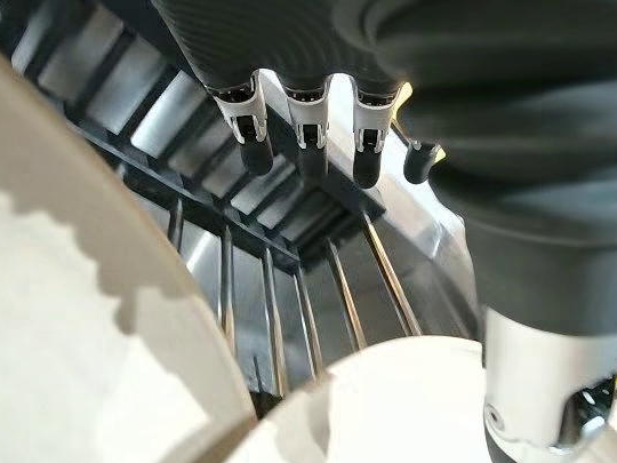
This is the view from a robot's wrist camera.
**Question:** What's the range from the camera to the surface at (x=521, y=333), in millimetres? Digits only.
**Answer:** 71

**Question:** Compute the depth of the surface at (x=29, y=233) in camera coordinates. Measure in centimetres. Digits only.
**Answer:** 14.4

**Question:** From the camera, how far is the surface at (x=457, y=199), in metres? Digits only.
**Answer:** 0.065

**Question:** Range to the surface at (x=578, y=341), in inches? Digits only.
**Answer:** 2.5

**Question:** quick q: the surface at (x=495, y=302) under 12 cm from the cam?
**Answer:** yep

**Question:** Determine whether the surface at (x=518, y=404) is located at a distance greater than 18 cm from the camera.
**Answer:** nope

